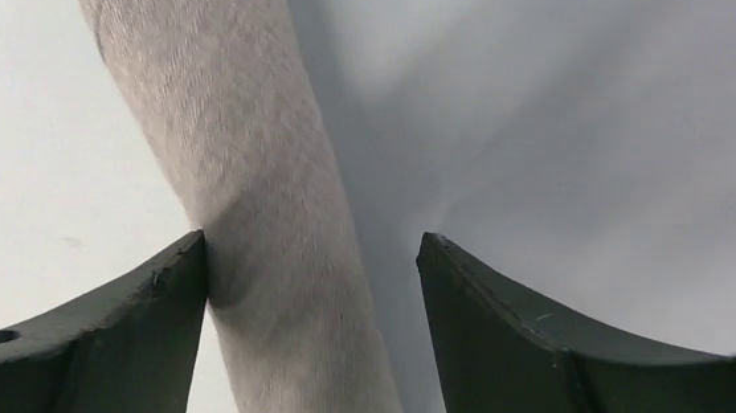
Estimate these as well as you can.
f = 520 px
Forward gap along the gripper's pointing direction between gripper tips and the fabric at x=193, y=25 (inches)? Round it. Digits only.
2
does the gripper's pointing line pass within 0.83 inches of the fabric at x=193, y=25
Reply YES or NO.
NO
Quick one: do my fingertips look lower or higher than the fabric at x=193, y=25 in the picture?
lower
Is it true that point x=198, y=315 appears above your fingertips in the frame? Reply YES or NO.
NO
